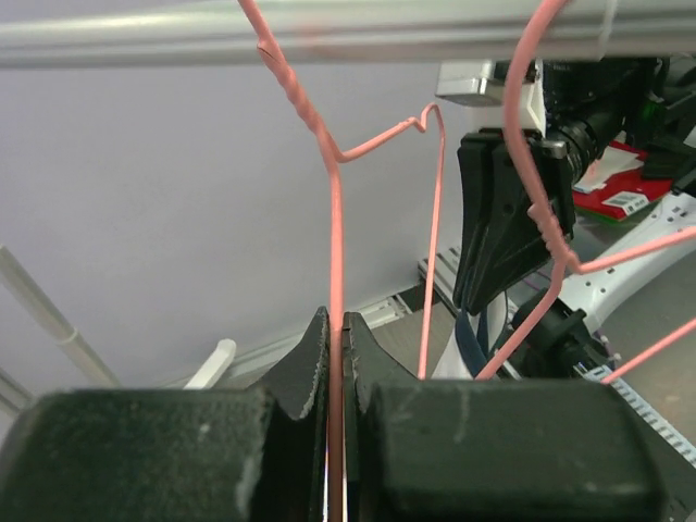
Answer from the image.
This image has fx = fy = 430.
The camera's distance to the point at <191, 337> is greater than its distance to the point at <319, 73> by 18.0 cm.
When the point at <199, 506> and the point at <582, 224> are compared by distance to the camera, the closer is the point at <199, 506>.
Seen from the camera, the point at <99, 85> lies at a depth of 48.4 cm.
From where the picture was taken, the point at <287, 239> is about 69.9 cm away.
